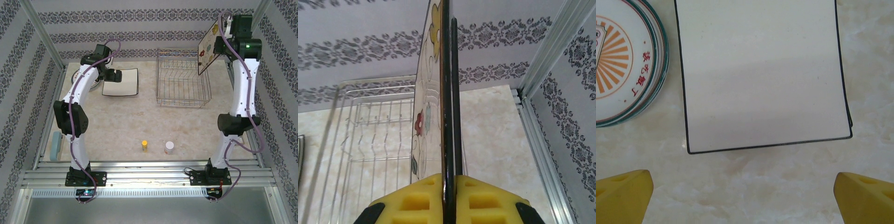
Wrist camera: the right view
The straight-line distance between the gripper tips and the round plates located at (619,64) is 245 millimeters.
